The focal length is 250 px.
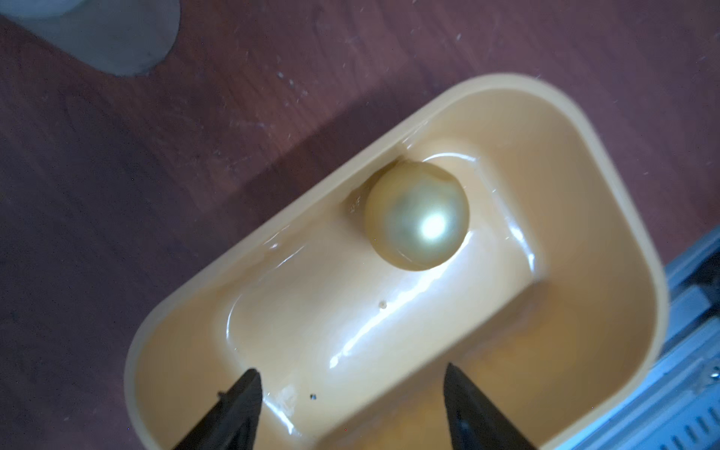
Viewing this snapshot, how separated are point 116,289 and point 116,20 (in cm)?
15.4

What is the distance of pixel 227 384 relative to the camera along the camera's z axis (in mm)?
165

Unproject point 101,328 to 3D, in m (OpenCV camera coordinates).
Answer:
(-0.181, 0.064, 0.180)

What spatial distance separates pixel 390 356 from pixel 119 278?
0.649ft

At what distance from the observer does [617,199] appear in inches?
4.49

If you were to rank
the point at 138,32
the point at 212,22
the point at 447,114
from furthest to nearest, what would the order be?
1. the point at 212,22
2. the point at 138,32
3. the point at 447,114

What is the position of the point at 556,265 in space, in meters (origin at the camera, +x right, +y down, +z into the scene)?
(0.134, 0.021, 0.167)

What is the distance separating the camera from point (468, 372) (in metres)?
0.176

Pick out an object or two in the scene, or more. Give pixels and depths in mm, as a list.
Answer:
- yellow tray (584, 351): 142 mm

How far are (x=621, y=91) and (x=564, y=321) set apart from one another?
15.7 cm

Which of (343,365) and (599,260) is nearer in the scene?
(599,260)

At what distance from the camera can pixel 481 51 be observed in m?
0.169

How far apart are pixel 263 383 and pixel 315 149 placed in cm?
15.9

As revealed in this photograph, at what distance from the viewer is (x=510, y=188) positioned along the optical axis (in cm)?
16.4

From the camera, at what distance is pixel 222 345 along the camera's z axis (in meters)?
0.172

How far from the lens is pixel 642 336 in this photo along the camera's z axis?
12.4 centimetres

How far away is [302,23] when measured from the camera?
0.163 m

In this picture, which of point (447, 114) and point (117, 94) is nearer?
point (447, 114)
